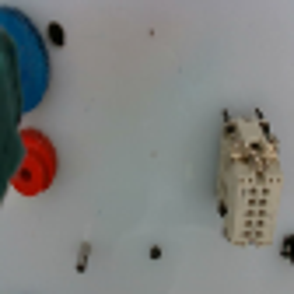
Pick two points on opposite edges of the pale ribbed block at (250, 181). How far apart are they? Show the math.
Physical span ≈ 12.8 cm
Edge pixels: (250, 120), (250, 243)
Span in pixels = 243 - 120 = 123 px
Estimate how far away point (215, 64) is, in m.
0.29
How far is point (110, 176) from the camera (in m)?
0.34
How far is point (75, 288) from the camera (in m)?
0.42
